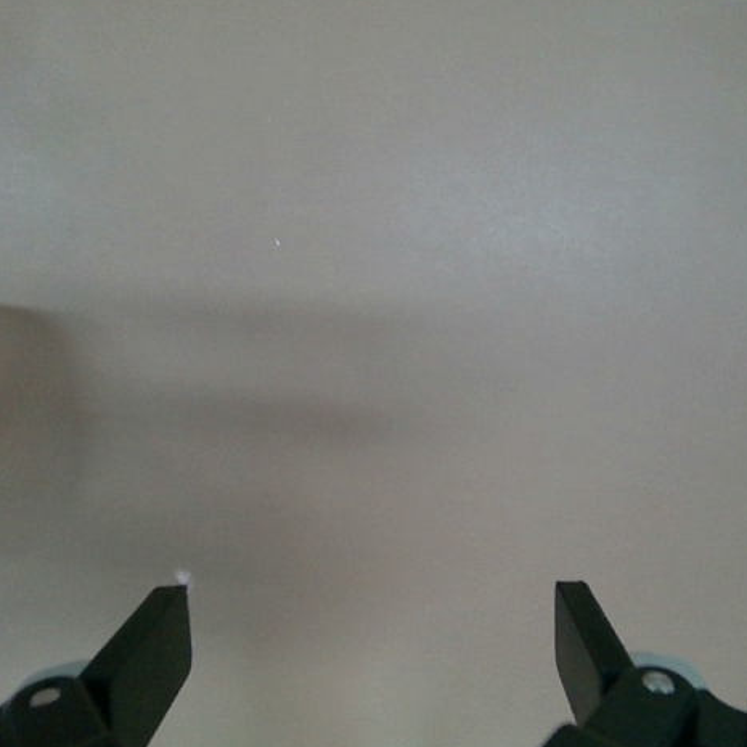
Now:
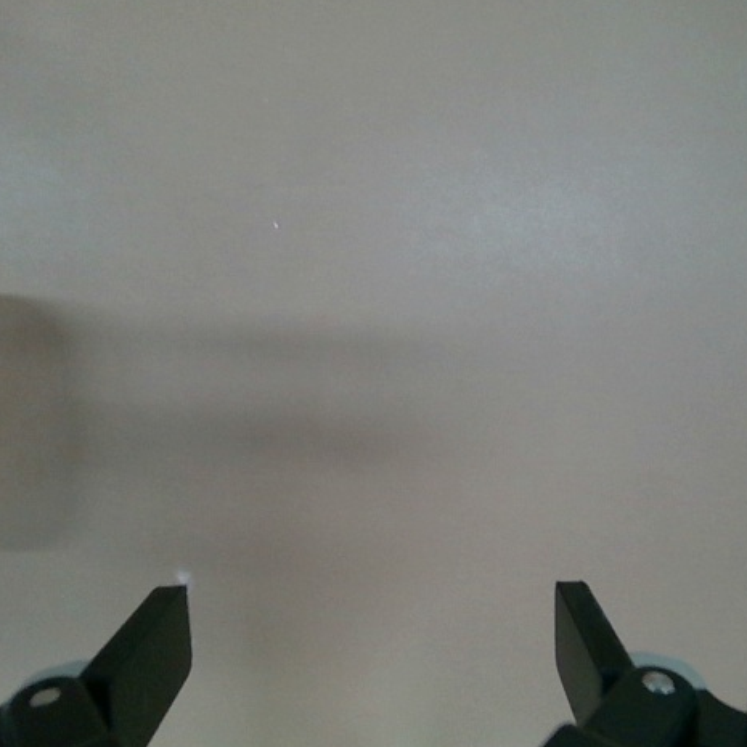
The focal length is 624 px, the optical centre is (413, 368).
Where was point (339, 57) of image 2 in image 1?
[340, 78]
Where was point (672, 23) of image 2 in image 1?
[666, 51]
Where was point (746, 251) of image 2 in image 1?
[734, 274]
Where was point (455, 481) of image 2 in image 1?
[448, 492]
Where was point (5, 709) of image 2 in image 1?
on the gripper
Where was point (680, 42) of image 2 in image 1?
[674, 70]
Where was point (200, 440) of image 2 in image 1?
[199, 450]
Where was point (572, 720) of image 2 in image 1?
on the gripper
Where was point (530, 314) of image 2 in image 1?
[524, 332]
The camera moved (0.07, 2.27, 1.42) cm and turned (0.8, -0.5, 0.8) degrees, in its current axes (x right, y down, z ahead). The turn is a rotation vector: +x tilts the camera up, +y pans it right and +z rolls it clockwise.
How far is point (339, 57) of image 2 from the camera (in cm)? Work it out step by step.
Match in image 1: (340, 78)
Lens distortion: small
Corrected for the turn = (340, 78) rotated by (-0.8, 0.5, -0.8) degrees = (342, 90)
Shift in y = 90 - 57 = 33 px
Pixels from centre = 90 - 368 = -278 px
Depth = (focal length * move down - pixels from centre * move ahead) / shift = (624 * 2.27 - (-278) * 1.42) / 33 = (1416.48 - (-394.76)) / 33 = 1811.24 / 33 = 54.9 cm
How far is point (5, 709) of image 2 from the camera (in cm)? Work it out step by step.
Match in image 1: it moves with the camera, so can't triangulate
Estimated depth: about 10.3 cm
